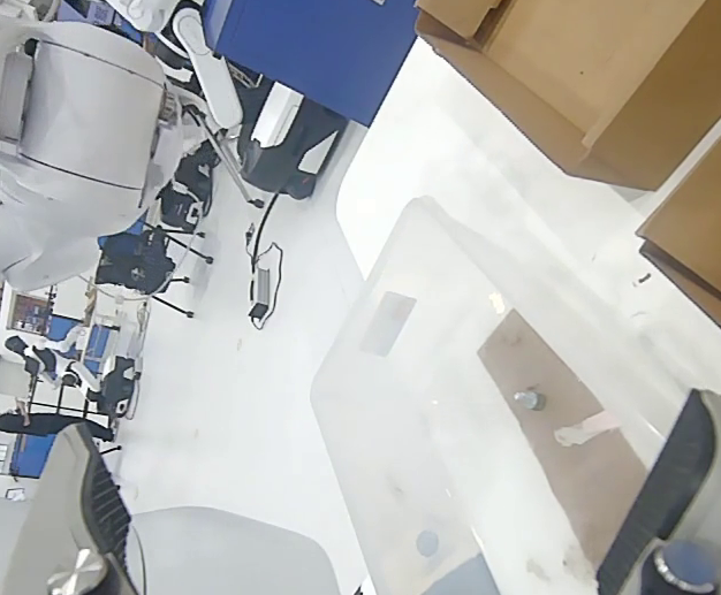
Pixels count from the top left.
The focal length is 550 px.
What depth does the camera see the small bolt @ (530, 399) at?
=> 39 cm.
Depth order question: does point (211, 573) come after point (270, 131) going away from the camera? Write 1 for yes and 0 for no.
=> 0
Report the depth value at point (191, 226).
=> 409 cm.
Tell me the distance from the camera to point (334, 172).
=> 274 cm.
